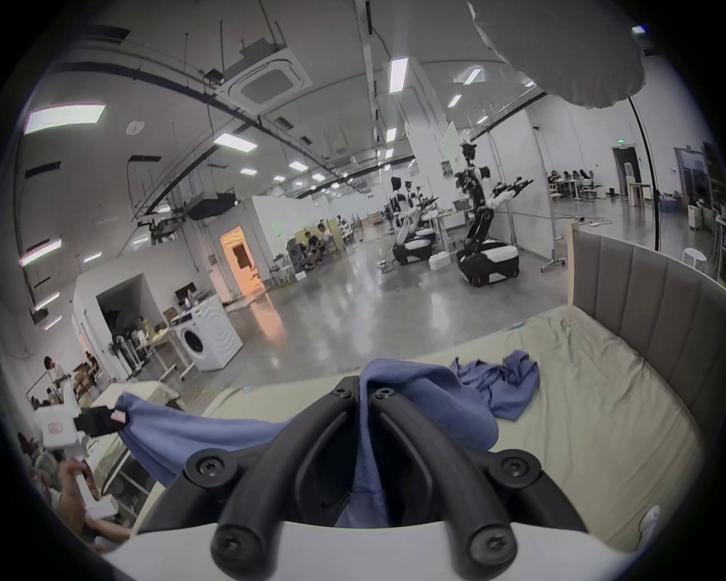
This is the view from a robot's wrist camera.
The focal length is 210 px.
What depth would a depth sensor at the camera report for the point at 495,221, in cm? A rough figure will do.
Looking through the camera, the point at 495,221 is about 310 cm away.
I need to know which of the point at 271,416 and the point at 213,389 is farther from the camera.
Of the point at 271,416 and the point at 213,389, the one sitting further away is the point at 213,389.
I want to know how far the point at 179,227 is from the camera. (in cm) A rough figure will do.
The point at 179,227 has a depth from the camera of 537 cm.
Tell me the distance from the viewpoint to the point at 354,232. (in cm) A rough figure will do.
The distance from the camera to the point at 354,232 is 698 cm.
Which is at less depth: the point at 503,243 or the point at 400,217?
Of the point at 503,243 and the point at 400,217, the camera is closer to the point at 503,243.
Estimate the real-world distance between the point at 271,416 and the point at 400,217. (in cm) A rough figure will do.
A string stretched from the point at 271,416 to the point at 400,217 would measure 350 cm.
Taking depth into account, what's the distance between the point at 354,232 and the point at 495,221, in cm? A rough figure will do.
Taking depth into account, the point at 354,232 and the point at 495,221 are 468 cm apart.
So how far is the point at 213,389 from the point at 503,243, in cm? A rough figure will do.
The point at 213,389 and the point at 503,243 sit about 375 cm from each other.
